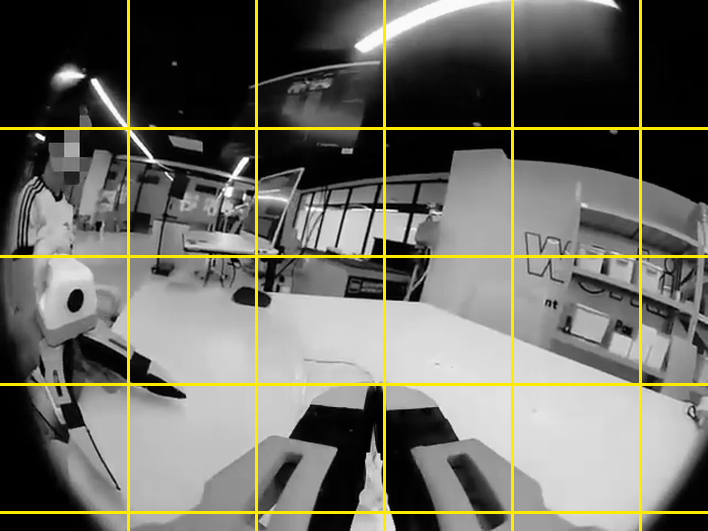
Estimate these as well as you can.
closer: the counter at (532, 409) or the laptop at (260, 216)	the counter
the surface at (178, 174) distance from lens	225 cm
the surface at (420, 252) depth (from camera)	270 cm
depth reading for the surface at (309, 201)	612 cm
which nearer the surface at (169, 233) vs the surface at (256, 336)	the surface at (256, 336)
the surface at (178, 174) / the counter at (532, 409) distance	389 cm
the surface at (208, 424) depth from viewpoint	16 cm
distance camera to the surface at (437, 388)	35 cm
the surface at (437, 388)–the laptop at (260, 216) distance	70 cm
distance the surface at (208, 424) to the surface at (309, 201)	651 cm
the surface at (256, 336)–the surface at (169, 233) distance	355 cm
